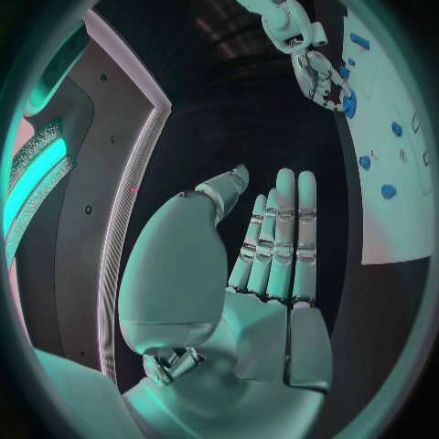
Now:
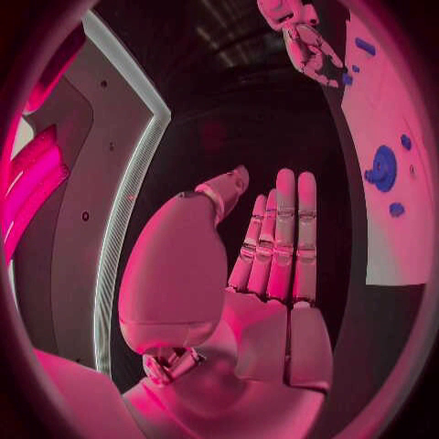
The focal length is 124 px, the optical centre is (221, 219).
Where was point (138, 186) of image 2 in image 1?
[139, 178]
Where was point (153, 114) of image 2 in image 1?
[153, 106]
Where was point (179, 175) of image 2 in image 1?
[180, 166]
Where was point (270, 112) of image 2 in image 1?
[270, 105]
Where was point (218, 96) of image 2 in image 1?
[218, 88]
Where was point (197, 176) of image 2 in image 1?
[198, 167]
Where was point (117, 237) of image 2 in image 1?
[119, 229]
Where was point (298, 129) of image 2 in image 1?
[298, 122]
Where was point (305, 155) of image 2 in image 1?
[305, 148]
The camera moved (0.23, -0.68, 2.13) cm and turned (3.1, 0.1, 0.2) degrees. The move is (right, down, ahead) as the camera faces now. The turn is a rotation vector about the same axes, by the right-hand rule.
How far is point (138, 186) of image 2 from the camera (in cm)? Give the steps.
Match in image 1: (139, 178)
Lens distortion: too large to triangulate
Depth by eye ≈ 121.9 cm
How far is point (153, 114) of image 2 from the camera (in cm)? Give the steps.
Match in image 1: (153, 106)
Lens distortion: too large to triangulate
Depth by eye ≈ 135.0 cm
